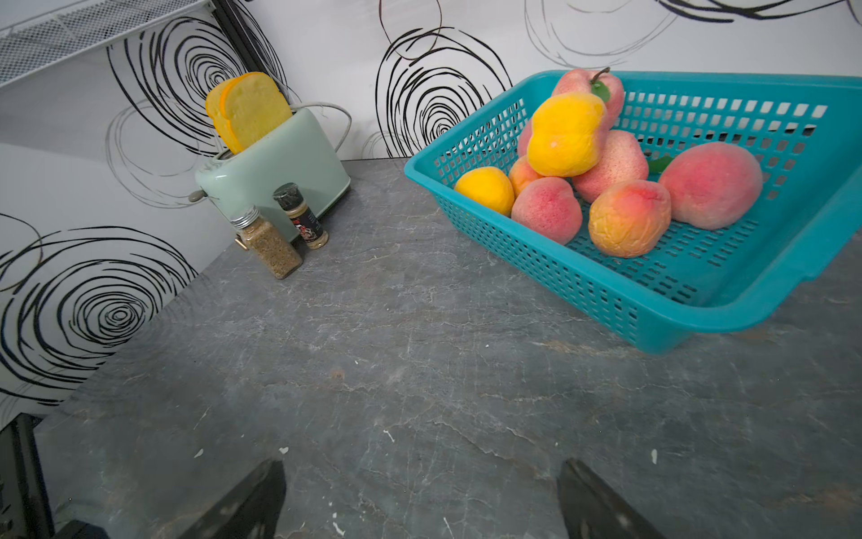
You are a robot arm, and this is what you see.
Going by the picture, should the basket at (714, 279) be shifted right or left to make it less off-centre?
left
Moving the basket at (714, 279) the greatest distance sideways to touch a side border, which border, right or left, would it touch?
left
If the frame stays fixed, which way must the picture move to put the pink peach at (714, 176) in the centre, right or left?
left
